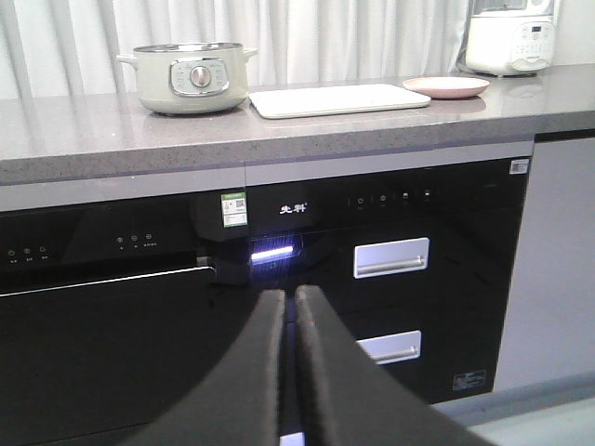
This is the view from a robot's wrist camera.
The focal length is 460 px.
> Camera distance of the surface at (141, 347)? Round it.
90 cm
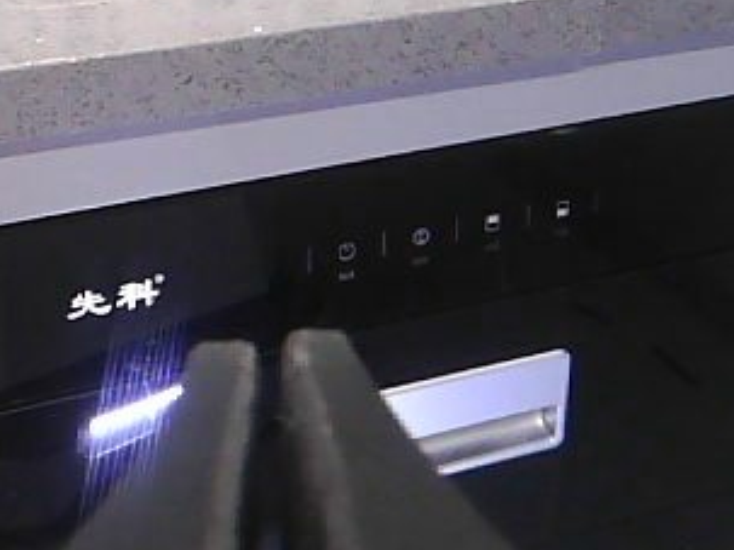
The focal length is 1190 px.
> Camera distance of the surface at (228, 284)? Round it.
67 cm
